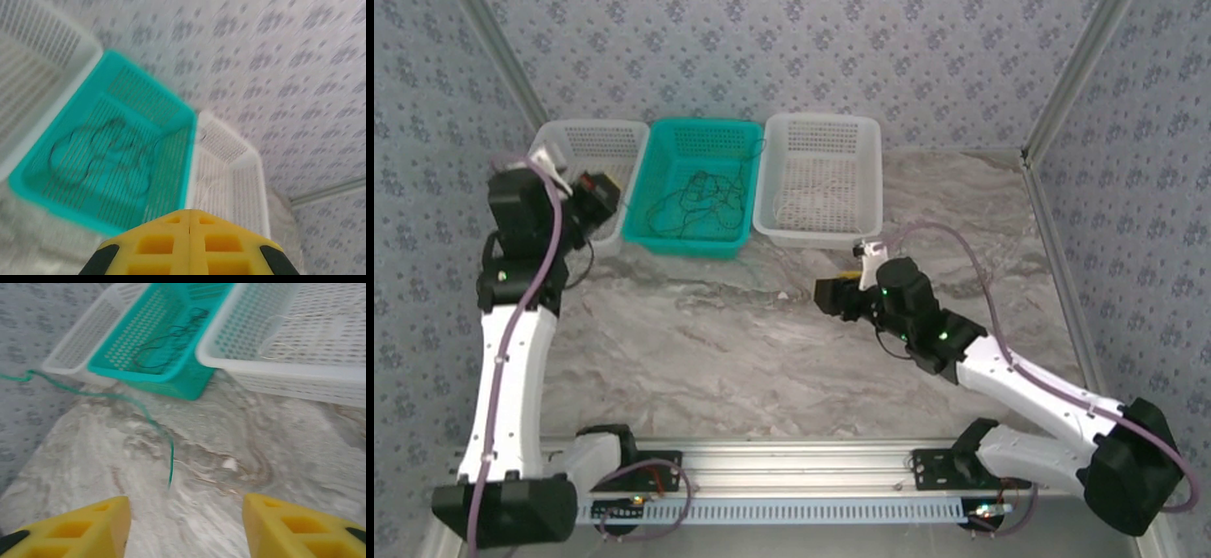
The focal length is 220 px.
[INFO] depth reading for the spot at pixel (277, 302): 0.395 m.
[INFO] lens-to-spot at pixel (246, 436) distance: 0.318 m.
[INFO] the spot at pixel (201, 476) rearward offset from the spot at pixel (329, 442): 0.057 m.
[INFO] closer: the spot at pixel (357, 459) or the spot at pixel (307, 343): The spot at pixel (357, 459).
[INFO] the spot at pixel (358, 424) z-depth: 0.257 m.
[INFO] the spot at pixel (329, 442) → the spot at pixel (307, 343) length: 0.168 m.
